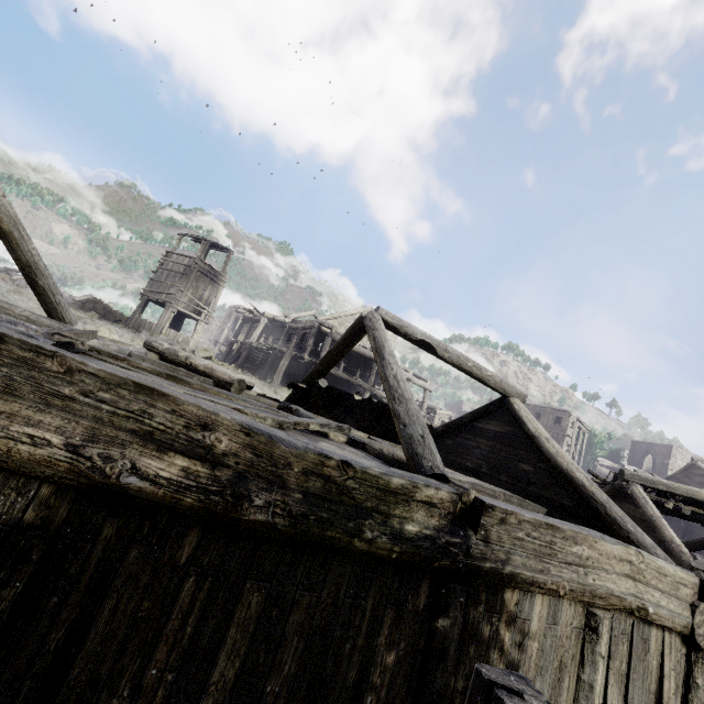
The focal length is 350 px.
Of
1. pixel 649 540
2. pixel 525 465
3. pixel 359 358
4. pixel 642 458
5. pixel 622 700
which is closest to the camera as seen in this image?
pixel 622 700

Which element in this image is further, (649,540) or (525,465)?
(525,465)

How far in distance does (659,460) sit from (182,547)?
63.3m

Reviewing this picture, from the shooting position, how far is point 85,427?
2.54 meters

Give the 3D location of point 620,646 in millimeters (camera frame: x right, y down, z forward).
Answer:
(3540, 3873, 4633)

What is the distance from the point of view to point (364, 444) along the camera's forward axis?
20.1 ft

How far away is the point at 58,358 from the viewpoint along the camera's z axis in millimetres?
2527

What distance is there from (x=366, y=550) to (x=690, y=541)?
1880cm

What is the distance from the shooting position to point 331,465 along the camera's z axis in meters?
3.28

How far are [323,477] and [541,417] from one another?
155 feet

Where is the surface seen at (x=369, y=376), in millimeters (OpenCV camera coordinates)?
(1258, 1826, 25969)

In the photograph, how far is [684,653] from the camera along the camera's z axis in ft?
16.7

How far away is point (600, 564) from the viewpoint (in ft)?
15.0

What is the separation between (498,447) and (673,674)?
5044 millimetres

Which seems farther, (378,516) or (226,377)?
(226,377)

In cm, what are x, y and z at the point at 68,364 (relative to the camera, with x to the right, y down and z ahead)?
(-205, 9, 255)

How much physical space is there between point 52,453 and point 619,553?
6.45 metres

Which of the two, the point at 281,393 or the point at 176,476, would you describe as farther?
the point at 281,393

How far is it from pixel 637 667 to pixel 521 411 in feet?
17.6

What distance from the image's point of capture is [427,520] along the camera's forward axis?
3652 millimetres

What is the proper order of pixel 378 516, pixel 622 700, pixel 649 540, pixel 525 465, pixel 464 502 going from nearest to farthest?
pixel 378 516 < pixel 464 502 < pixel 622 700 < pixel 649 540 < pixel 525 465

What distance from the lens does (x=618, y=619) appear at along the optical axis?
4633 millimetres

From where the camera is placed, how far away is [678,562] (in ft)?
33.2
